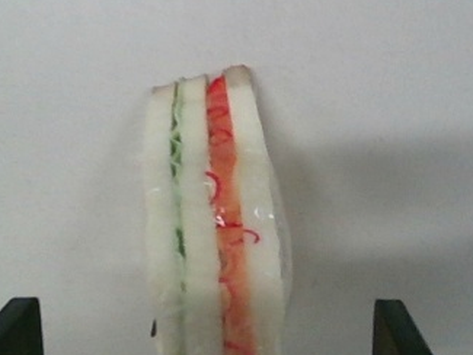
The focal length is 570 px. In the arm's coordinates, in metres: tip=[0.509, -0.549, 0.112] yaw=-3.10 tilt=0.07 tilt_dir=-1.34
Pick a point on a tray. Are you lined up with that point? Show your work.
Tray: pixel (454, 105)
Where the gripper would land: (217, 280)
Offset right in the image ~ 0.105 m
Offset up in the image ~ 0.052 m
Image right, in the arm's axes = (cos(yaw), sin(yaw)) = (cos(-3.10), sin(-3.10)) = (-0.999, -0.042)
Image up, in the arm's axes = (-sin(yaw), cos(yaw)) = (0.042, -0.999)
Move = offset right * image right + offset up * image up = 0.105 * (-0.999, -0.042) + 0.052 * (0.042, -0.999) = (-0.103, -0.056) m
Goal = tip + move = (0.509, -0.549) + (-0.103, -0.056) = (0.406, -0.605) m
Length of the move = sqrt((-0.103)**2 + (-0.056)**2) = 0.117 m
Lined up (within 0.02 m)? 0.117 >= 0.02, so no
